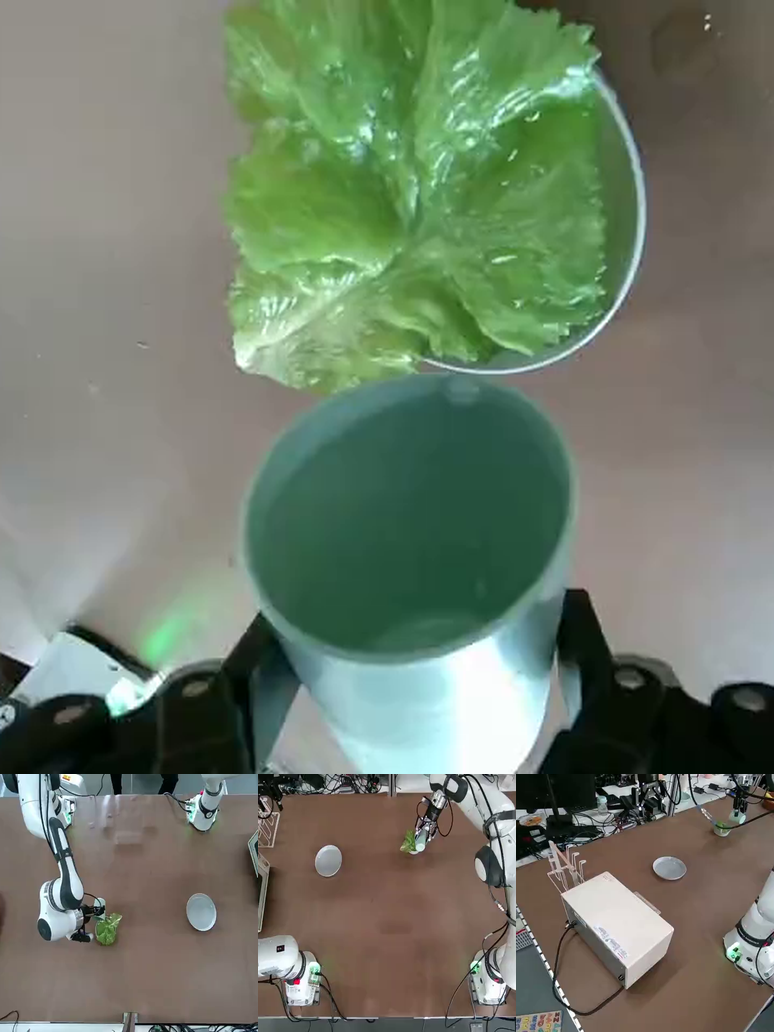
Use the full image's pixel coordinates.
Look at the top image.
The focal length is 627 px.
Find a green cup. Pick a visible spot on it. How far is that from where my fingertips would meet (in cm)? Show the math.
Where the fingertips would meet: pixel (433, 608), depth ≈ 15.6 cm
Green cup: pixel (410, 540), depth ≈ 17.2 cm
Ahead = object depth − fingertip depth = 17.2 − 15.6 = 1.6 cm
Right of the fingertips ≈ -0.7 cm
Down from the fingertips ≈ -1.3 cm
Distance = √(ahead² + right² + down²) = √(1.6² + (-0.7)² + (-1.3)²) = 2.2 cm
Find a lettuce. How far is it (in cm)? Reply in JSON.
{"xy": [402, 186], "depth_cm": 18.8}
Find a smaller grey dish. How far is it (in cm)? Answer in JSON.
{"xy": [624, 226], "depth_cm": 17.3}
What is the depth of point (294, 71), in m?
0.17
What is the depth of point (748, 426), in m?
0.25
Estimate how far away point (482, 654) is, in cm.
10.6
